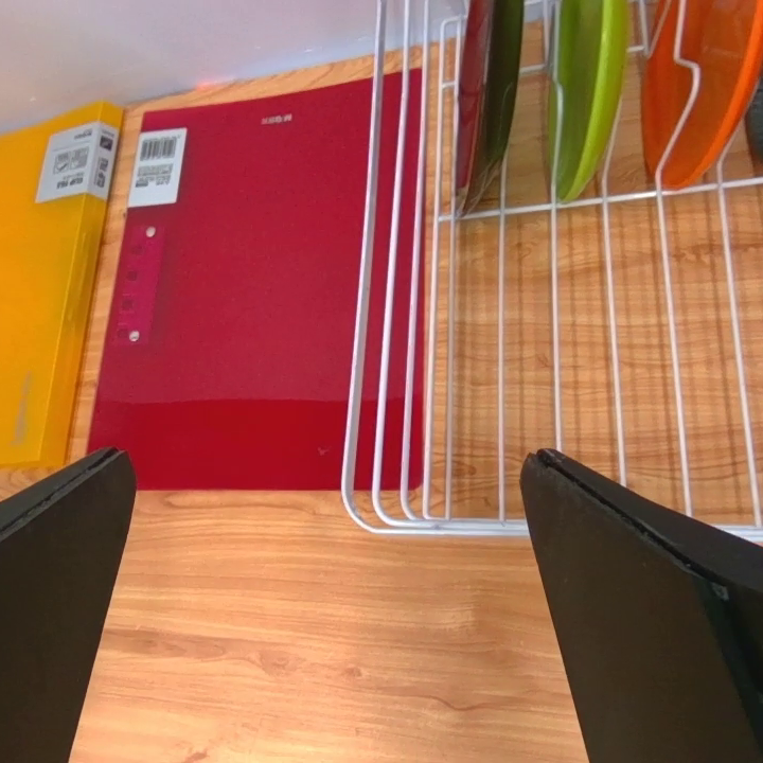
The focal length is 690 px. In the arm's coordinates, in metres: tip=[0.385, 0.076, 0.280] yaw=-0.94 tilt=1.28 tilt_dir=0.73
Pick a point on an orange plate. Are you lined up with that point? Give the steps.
Orange plate: at (726, 33)
Spot straight below the gripper: (475, 577)
Error right in the image ≈ 0.152 m
Error up in the image ≈ 0.228 m
Image right, in the arm's axes = (cos(yaw), sin(yaw)) = (cos(-0.94), sin(-0.94)) = (0.590, -0.808)
Image up, in the arm's axes = (-sin(yaw), cos(yaw)) = (0.808, 0.590)
Move = error right × image right + error up × image up = 0.152 × (0.590, -0.808) + 0.228 × (0.808, 0.590) = (0.274, 0.012) m
Target = tip + move = (0.385, 0.076) + (0.274, 0.012) = (0.659, 0.088) m
Length of the move = √(0.274² + 0.012²) = 0.274 m
Lined up (within 0.02 m)? 0.274 ≥ 0.02, so no
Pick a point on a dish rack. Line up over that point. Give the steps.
Dish rack: at (730, 335)
Spot straight below the gripper: (475, 577)
Error right in the image ≈ 0.152 m
Error up in the image ≈ 0.123 m
Image right, in the arm's axes = (cos(yaw), sin(yaw)) = (cos(-0.94), sin(-0.94)) = (0.590, -0.808)
Image up, in the arm's axes = (-sin(yaw), cos(yaw)) = (0.808, 0.590)
Move = error right × image right + error up × image up = 0.152 × (0.590, -0.808) + 0.123 × (0.808, 0.590) = (0.189, -0.050) m
Target = tip + move = (0.385, 0.076) + (0.189, -0.050) = (0.574, 0.026) m
Length of the move = √(0.189² + (-0.050)²) = 0.196 m
Already lined up (within 0.02 m)? 0.196 ≥ 0.02, so no
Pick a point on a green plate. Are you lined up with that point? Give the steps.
Green plate: at (599, 43)
Spot straight below the gripper: (475, 577)
Error right in the image ≈ 0.093 m
Error up in the image ≈ 0.219 m
Image right, in the arm's axes = (cos(yaw), sin(yaw)) = (cos(-0.94), sin(-0.94)) = (0.590, -0.808)
Image up, in the arm's axes = (-sin(yaw), cos(yaw)) = (0.808, 0.590)
Move = error right × image right + error up × image up = 0.093 × (0.590, -0.808) + 0.219 × (0.808, 0.590) = (0.232, 0.054) m
Target = tip + move = (0.385, 0.076) + (0.232, 0.054) = (0.617, 0.130) m
Length of the move = √(0.232² + 0.054²) = 0.238 m
Lined up (within 0.02 m)? 0.238 ≥ 0.02, so no
